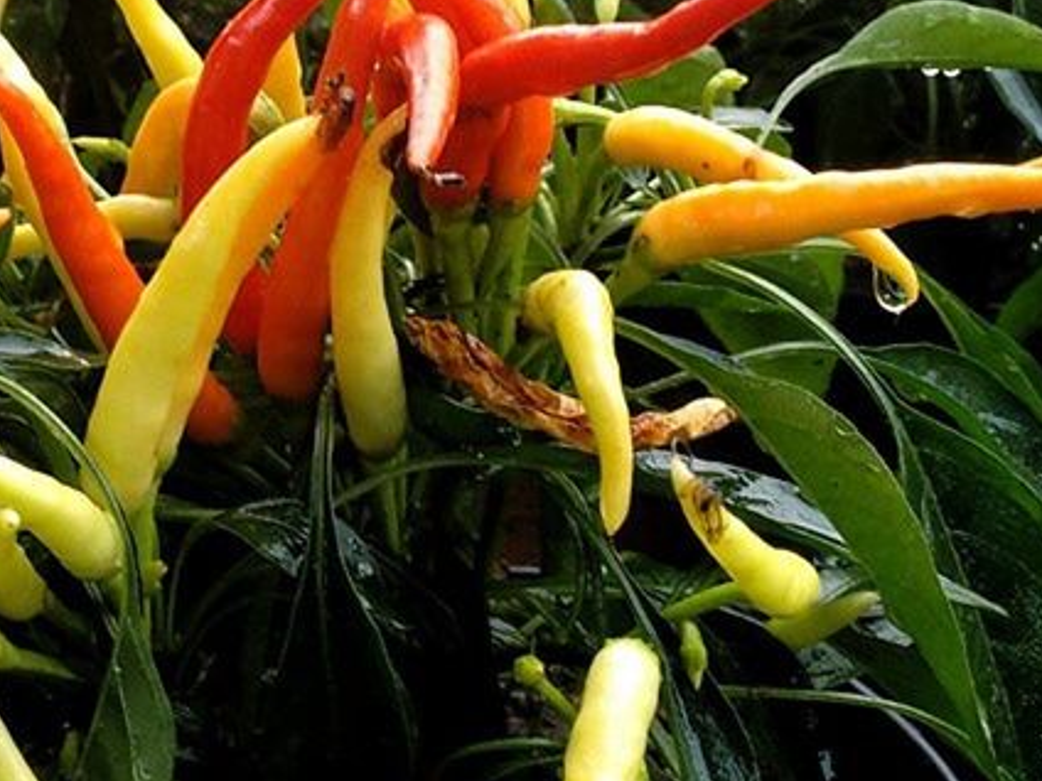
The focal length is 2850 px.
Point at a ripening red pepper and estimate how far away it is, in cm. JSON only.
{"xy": [332, 178], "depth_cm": 33.4}
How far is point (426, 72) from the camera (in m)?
0.319
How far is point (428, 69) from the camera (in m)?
0.320
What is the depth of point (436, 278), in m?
0.361
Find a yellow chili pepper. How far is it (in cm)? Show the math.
Position in the image: (192, 313)
Edge pixels: (109, 480), (305, 116)
Size in pixels = √((305 - 109)² + (480 - 116)²) = 413 px
Real size ≈ 4.7 cm
Distance = focal length × real size / size in pixels = 2850 × 4.7 / 413 = 32.4 cm
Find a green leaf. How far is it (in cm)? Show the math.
Position in the image: (844, 504)
Edge pixels: (627, 322), (976, 730)
Size in pixels = √((976 - 627)² + (730 - 322)²) = 537 px
Real size ≈ 6.2 cm
Distance = focal length × real size / size in pixels = 2850 × 6.2 / 537 = 32.9 cm
